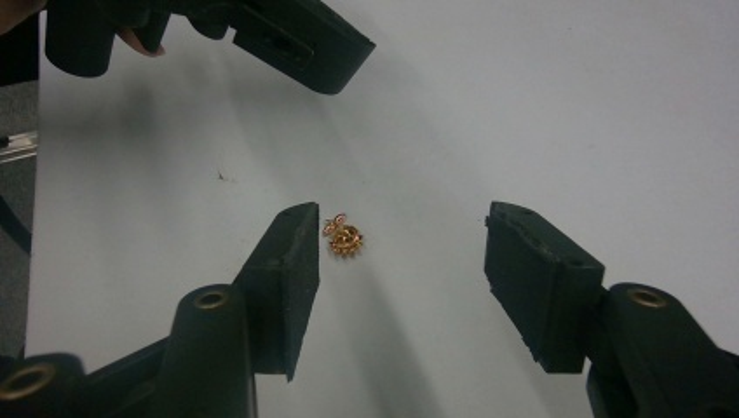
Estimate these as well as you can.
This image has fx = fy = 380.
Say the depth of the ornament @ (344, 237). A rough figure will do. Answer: 17 centimeters.
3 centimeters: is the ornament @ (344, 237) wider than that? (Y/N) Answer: N.
